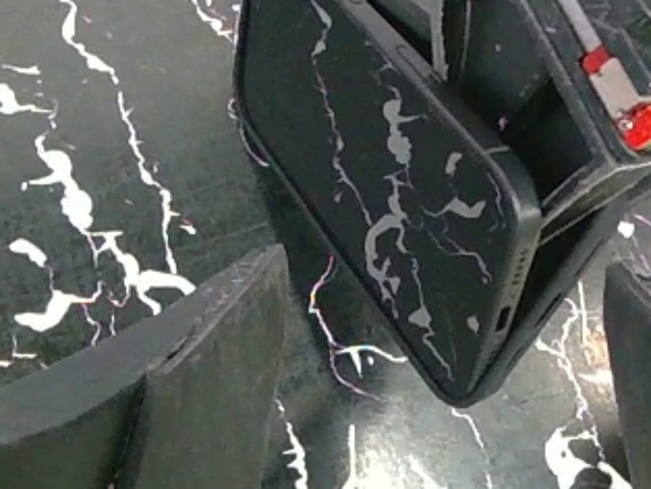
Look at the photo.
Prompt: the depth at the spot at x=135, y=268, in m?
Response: 0.272 m

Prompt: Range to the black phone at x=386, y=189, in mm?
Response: 200 mm

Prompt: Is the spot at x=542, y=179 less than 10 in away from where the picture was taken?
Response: yes

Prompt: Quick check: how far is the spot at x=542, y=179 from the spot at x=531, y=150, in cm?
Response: 0.7 cm

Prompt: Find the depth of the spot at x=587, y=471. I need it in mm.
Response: 275 mm

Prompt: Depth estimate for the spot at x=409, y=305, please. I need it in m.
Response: 0.205 m

